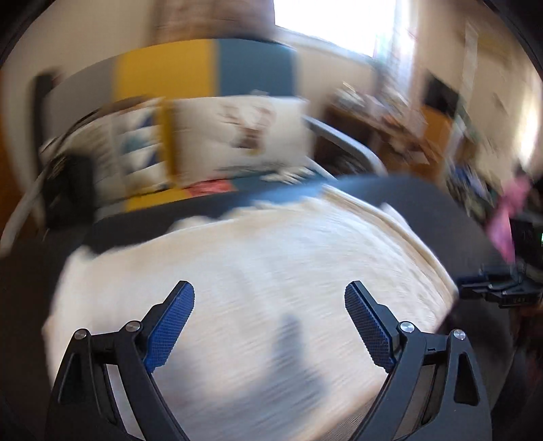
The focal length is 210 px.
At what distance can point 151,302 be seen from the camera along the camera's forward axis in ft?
0.508

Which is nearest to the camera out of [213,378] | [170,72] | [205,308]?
[213,378]

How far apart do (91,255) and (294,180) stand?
65.3 cm

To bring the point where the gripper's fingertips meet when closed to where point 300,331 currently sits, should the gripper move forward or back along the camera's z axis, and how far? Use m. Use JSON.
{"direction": "forward", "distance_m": 0.023}

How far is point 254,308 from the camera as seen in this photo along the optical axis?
16.5 cm

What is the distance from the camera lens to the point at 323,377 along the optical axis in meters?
0.129

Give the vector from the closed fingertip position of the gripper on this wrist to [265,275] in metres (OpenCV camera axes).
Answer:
(-0.002, 0.012, 0.061)

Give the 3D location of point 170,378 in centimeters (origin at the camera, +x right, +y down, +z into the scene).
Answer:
(-7.2, 11.3, 11.3)

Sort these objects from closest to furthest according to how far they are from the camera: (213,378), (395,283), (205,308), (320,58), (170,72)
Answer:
(213,378)
(205,308)
(395,283)
(170,72)
(320,58)

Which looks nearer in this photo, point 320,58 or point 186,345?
point 186,345

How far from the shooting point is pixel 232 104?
601mm

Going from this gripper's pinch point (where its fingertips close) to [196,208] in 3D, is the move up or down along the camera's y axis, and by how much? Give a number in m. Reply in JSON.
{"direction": "up", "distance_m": 0.062}

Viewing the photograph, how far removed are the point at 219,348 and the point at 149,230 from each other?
7.90 inches

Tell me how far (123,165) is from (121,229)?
1.279 ft

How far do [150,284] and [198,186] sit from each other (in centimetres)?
52.8

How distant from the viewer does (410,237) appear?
229 millimetres

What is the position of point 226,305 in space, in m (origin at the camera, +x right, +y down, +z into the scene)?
(-0.034, 0.067, 0.164)

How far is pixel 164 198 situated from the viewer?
608 millimetres

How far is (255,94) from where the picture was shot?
2.270 ft

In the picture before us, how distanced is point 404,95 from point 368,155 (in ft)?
3.130

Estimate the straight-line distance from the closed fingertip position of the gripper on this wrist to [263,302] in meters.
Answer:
0.051

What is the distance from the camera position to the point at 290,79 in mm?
720

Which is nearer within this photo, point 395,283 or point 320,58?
point 395,283

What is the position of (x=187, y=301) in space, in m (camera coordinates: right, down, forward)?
(-0.045, 0.042, 0.107)

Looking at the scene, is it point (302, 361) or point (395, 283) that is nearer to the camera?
point (302, 361)

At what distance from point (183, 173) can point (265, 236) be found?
51.4cm

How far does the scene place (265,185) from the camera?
0.695m
